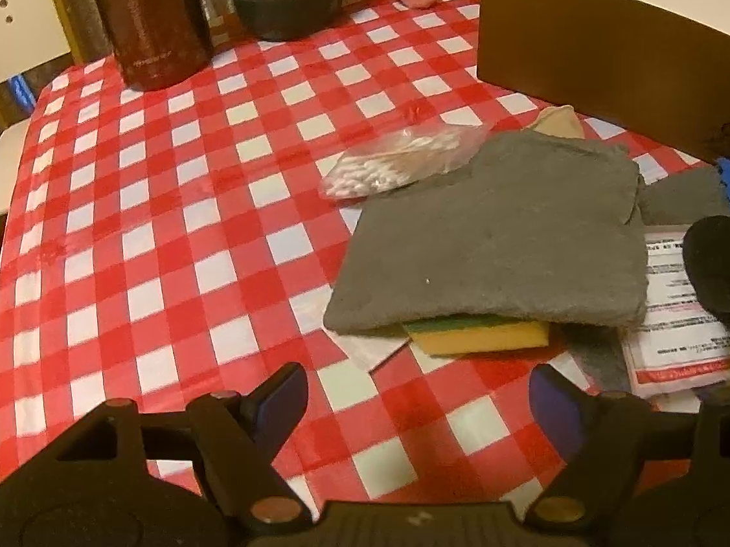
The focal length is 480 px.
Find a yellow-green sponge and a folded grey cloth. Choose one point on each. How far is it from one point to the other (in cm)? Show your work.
Yellow-green sponge: at (479, 338), depth ~ 22.5 cm
Folded grey cloth: at (498, 245), depth ~ 22.2 cm
Offset in the image plane ~ 4.5 cm
Depth offset = 22.5 - 22.2 = 0.3 cm
Straight-line distance = sqrt(offset in the image plane**2 + depth offset**2) = sqrt(4.5**2 + 0.3**2) = 4.5 cm
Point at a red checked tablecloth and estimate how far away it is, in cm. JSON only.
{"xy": [174, 205], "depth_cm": 31.4}
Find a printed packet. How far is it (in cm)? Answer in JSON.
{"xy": [679, 342], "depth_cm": 21.8}
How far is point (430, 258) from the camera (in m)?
0.226
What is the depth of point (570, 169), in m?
0.258
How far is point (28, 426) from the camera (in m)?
0.206
